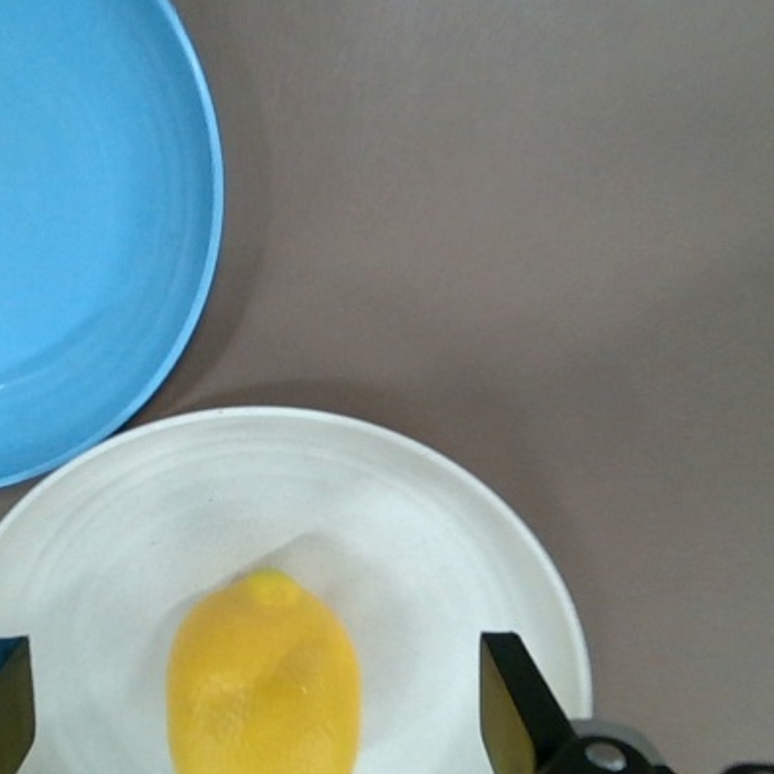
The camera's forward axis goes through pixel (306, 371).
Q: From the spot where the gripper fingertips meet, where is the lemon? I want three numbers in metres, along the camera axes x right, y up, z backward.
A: (-0.002, -0.042, -0.069)
